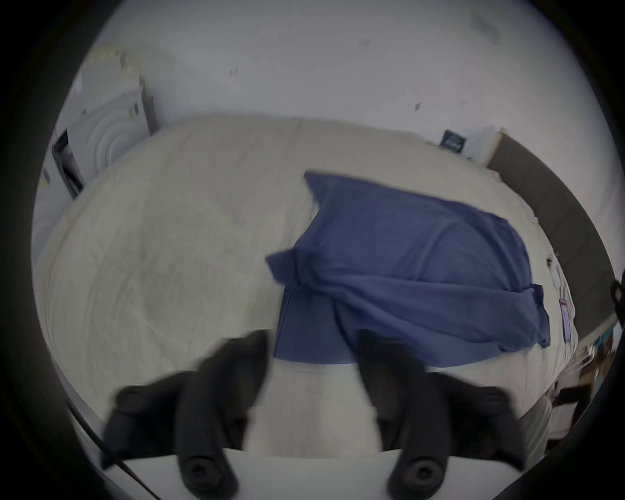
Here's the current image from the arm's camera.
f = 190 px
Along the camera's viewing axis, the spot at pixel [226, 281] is 20.7 centimeters out.
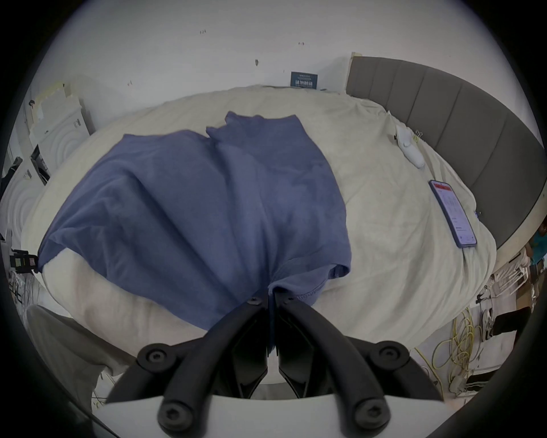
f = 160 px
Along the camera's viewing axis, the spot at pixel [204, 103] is 48.4 centimeters out.
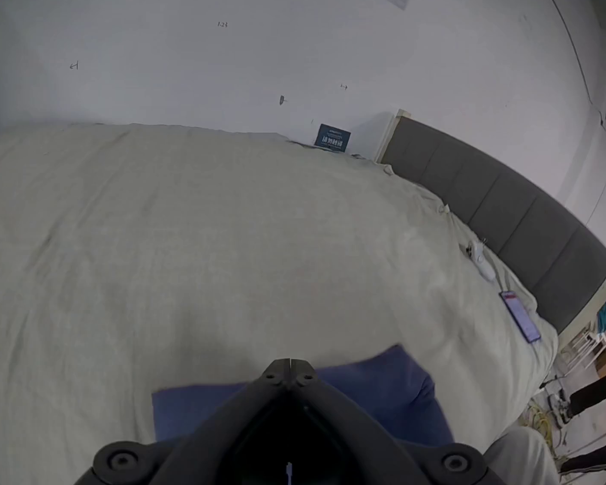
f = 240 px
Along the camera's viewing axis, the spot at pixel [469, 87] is 115.5 centimeters out.
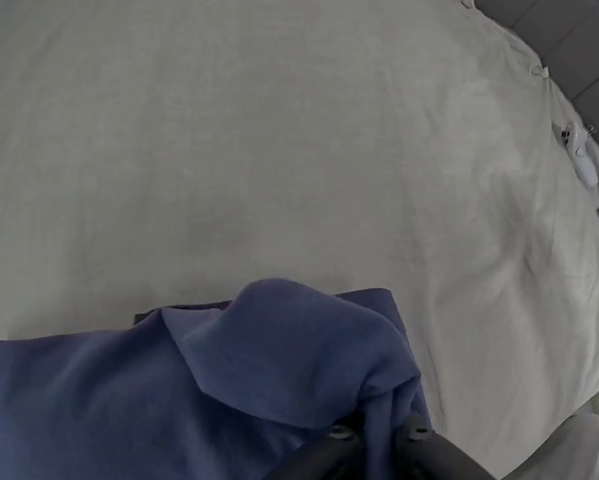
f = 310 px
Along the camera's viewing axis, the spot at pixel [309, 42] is 31.6 centimeters out.
